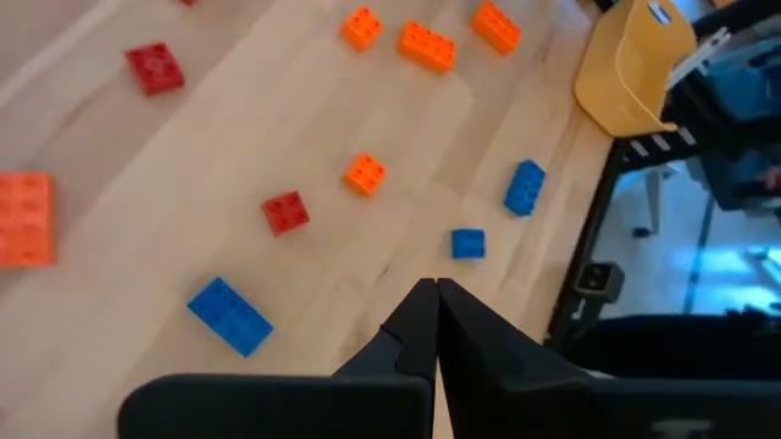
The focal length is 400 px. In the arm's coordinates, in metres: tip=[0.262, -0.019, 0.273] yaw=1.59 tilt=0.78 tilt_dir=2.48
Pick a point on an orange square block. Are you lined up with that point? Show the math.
Orange square block: pixel (26, 187)
Spot straight below the gripper: (244, 308)
Gap right in the image ≈ -0.148 m
Gap up in the image ≈ 0.080 m
Image right, in the arm's axes = (cos(yaw), sin(yaw)) = (cos(1.59), sin(1.59)) = (-0.019, 1.000)
Image up, in the arm's axes = (-sin(yaw), cos(yaw)) = (-1.000, -0.019)
Move = gap right × image right + gap up × image up = -0.148 × (-0.019, 1.000) + 0.080 × (-1.000, -0.019) = (-0.077, -0.150) m
New position = tip + move = (0.262, -0.019) + (-0.077, -0.150) = (0.185, -0.169) m
Length of the move = √((-0.077)² + (-0.150)²) = 0.169 m
Lined up (within 0.02 m)? 0.169 ≥ 0.02, so no
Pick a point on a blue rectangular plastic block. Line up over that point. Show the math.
Blue rectangular plastic block: pixel (217, 305)
Spot straight below the gripper: (244, 308)
Gap right in the image ≈ -0.020 m
Gap up in the image ≈ 0.002 m
Image right, in the arm's axes = (cos(yaw), sin(yaw)) = (cos(1.59), sin(1.59)) = (-0.019, 1.000)
Image up, in the arm's axes = (-sin(yaw), cos(yaw)) = (-1.000, -0.019)
Move = gap right × image right + gap up × image up = -0.020 × (-0.019, 1.000) + 0.002 × (-1.000, -0.019) = (-0.002, -0.020) m
New position = tip + move = (0.262, -0.019) + (-0.002, -0.020) = (0.260, -0.039) m
Length of the move = √((-0.002)² + (-0.020)²) = 0.02010 m
Already lined up (within 0.02 m)? 0.02010 ≥ 0.02, so no
